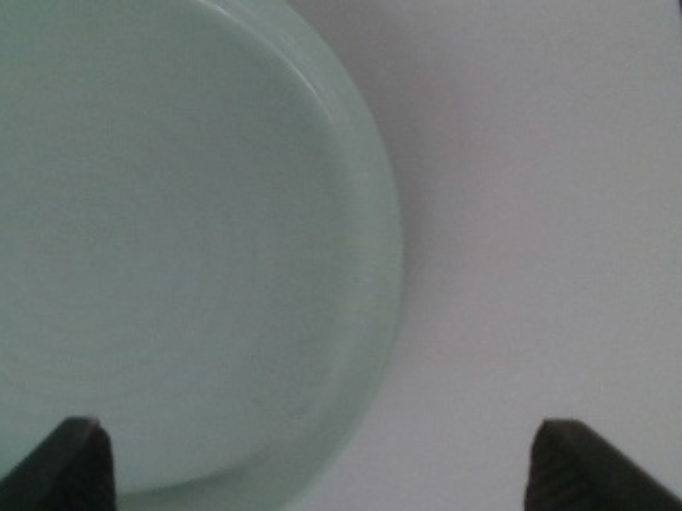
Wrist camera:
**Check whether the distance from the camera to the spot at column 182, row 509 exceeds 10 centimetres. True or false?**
True.

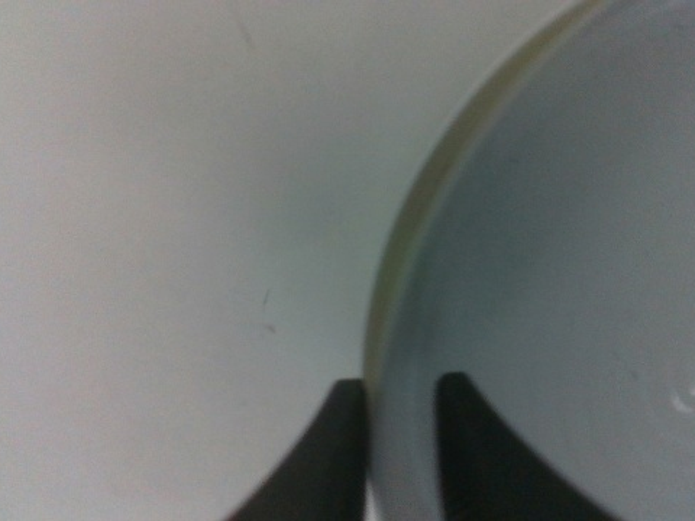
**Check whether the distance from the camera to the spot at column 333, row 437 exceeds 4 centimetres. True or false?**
True.

